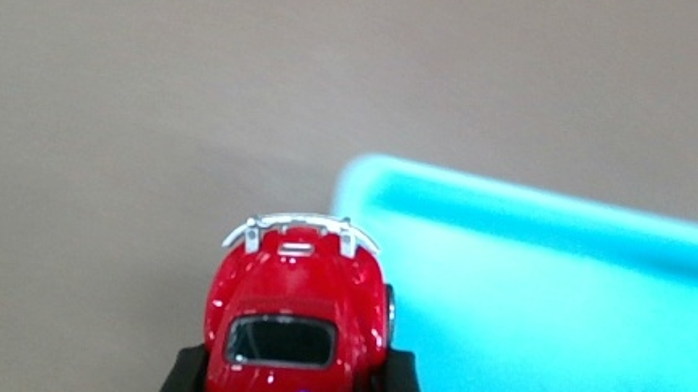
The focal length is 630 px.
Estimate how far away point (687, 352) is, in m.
0.32
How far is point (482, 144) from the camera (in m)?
0.33
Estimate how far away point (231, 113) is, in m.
0.34
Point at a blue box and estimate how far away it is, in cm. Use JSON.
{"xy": [681, 350], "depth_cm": 31.6}
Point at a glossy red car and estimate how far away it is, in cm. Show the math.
Position in the image: (299, 310)
Edge pixels: (208, 378), (377, 381)
Apparent span = √((377 - 208)² + (381 - 378)²) = 169 px
Real span ≈ 3.9 cm
Distance from the camera = focal length × real span / apparent span = 630 × 3.9 / 169 = 14.5 cm
